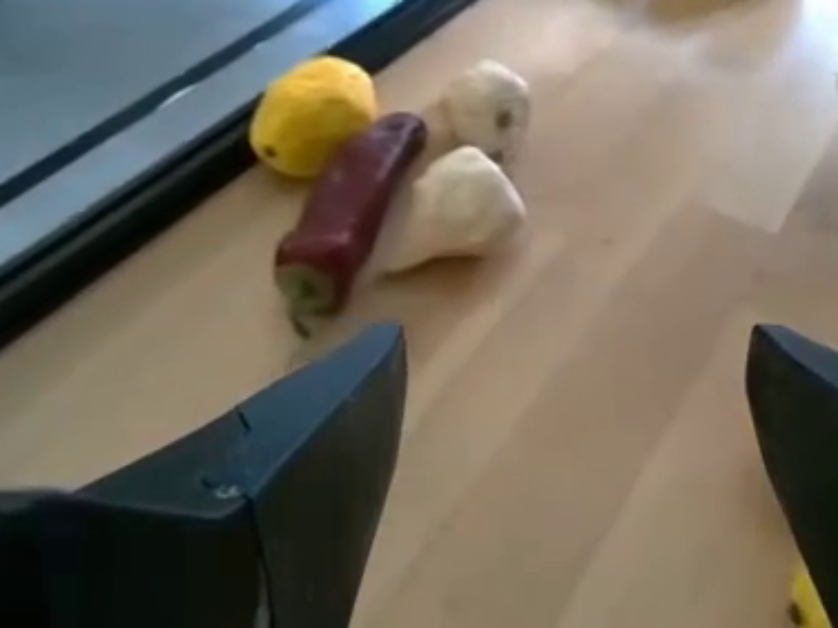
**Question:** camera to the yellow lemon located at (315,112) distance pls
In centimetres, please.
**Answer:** About 33.7 centimetres.

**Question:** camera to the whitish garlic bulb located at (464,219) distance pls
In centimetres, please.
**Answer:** About 30.4 centimetres.

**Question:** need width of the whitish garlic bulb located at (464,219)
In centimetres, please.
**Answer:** About 3.9 centimetres.

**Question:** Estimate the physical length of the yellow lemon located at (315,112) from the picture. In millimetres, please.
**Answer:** About 64 millimetres.

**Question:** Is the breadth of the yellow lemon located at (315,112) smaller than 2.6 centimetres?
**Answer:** Nope.

